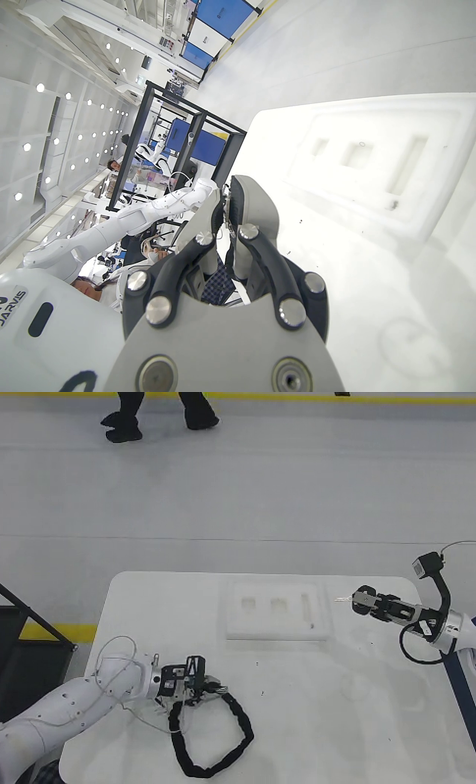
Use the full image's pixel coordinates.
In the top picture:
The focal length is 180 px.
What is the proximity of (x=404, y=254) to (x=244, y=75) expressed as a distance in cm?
343.0

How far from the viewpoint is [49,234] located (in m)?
4.50

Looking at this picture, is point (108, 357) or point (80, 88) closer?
point (108, 357)

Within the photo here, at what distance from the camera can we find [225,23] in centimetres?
385.3

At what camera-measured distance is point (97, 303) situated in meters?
0.39

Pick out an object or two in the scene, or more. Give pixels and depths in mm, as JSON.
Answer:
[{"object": "foam tray", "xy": [372, 122], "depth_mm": 320}]

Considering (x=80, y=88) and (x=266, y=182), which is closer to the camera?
(x=266, y=182)

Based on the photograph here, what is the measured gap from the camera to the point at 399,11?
95.5 centimetres

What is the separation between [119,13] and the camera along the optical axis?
3519mm

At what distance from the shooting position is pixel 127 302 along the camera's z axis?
6.3 cm

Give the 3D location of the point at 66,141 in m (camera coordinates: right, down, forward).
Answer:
(-4.780, -1.319, 4.855)

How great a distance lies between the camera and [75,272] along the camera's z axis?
1.583 feet

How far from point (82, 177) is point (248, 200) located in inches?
300.26

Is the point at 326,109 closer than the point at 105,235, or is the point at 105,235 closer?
the point at 326,109

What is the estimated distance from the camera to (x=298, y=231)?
425mm

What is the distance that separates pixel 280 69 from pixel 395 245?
239.8 centimetres

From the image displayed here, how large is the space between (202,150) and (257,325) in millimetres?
2504

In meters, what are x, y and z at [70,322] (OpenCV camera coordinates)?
(-0.314, 0.263, 0.312)
